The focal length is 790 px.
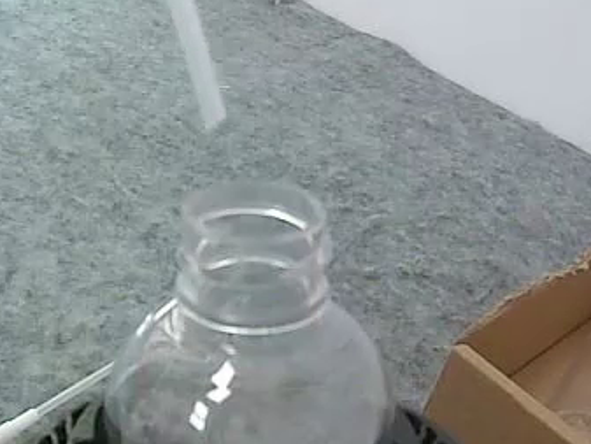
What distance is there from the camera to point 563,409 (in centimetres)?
29.7

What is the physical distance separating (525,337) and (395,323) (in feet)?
0.170

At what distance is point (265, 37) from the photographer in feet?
1.705

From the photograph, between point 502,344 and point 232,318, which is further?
point 502,344

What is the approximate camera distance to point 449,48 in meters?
0.525

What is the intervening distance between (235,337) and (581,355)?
0.222 metres

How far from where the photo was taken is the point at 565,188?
445 millimetres

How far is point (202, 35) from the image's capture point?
502 millimetres

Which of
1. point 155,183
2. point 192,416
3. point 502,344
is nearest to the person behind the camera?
point 192,416

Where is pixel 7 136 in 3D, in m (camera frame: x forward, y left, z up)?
(0.367, 0.135, 0.040)

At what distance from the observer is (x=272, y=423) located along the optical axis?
0.110 meters

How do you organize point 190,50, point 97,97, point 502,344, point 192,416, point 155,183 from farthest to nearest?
1. point 190,50
2. point 97,97
3. point 155,183
4. point 502,344
5. point 192,416

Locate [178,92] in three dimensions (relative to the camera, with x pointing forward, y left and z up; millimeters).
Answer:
(436, 65, 71)

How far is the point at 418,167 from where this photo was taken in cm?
42.7

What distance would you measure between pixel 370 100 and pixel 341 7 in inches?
4.66

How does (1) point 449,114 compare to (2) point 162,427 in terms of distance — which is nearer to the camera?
(2) point 162,427

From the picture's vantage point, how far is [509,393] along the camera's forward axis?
8.85 inches

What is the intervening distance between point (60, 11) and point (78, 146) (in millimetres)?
153

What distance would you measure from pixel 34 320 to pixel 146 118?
0.157m

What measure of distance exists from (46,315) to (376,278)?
0.140 m

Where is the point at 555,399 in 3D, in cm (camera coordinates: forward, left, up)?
(30.4, -9.9, -6.8)

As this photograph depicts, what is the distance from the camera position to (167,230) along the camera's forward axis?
0.336 metres
